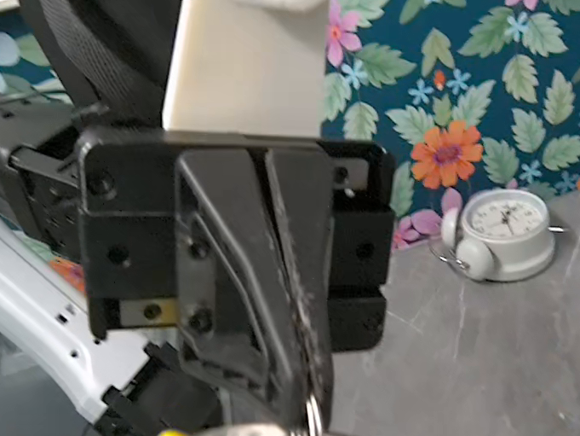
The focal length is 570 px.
distance camera to the round white alarm clock at pixel (500, 232): 67.7 cm.
the round white alarm clock at pixel (500, 232) width: 13.2 cm.
